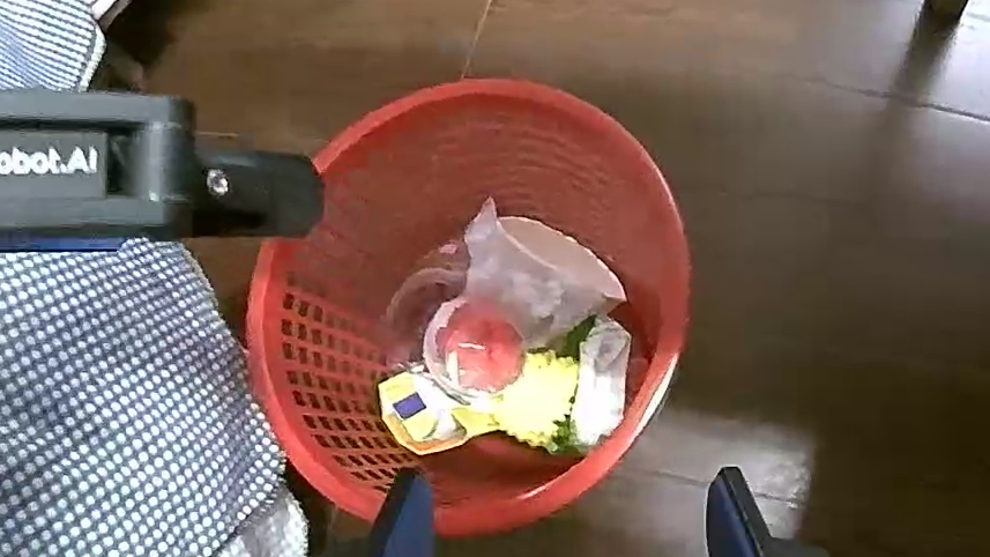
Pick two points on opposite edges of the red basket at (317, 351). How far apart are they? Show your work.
Actual size ≈ 20.8 cm
Opposite edges: (350, 516), (590, 104)
Apparent size = √((590 − 350)² + (516 − 104)²) = 477 px
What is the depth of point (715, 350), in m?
0.454
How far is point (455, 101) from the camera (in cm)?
32.7
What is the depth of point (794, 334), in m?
0.447
